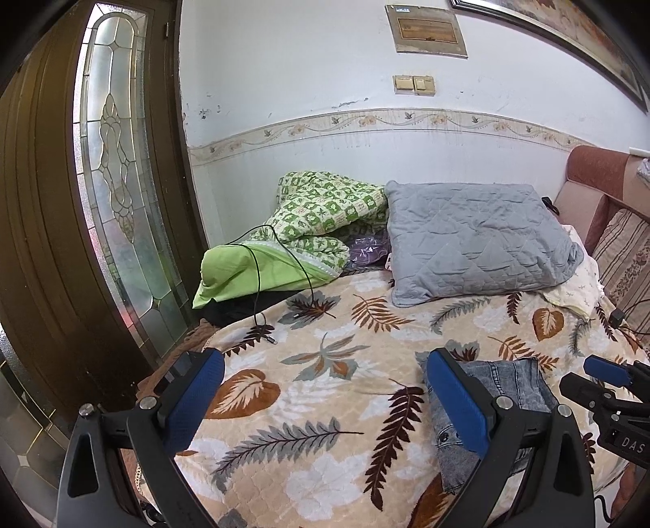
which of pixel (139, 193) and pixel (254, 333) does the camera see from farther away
pixel (139, 193)
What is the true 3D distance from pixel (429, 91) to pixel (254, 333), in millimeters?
1100 mm
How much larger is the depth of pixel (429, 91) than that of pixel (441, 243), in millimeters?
119 mm
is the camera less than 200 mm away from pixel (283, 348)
no
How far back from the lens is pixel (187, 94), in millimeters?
829 mm
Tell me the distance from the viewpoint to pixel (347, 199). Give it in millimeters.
733 mm
